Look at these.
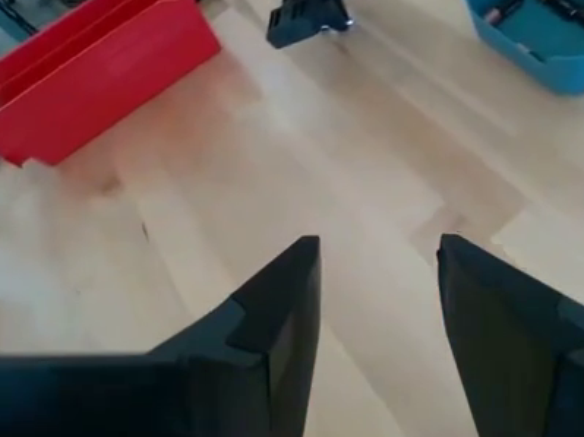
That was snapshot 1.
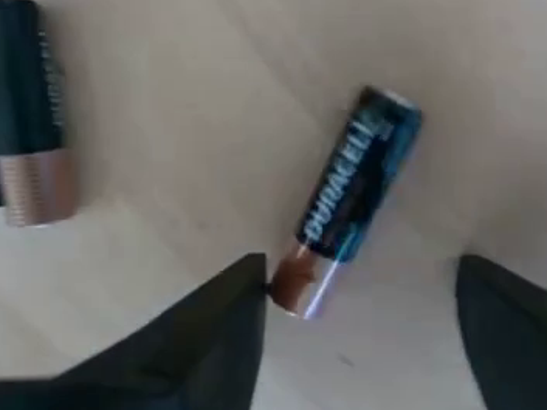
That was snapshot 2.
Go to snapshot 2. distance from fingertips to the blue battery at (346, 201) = 1.0 inches
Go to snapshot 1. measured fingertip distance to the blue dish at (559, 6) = 17.1 inches
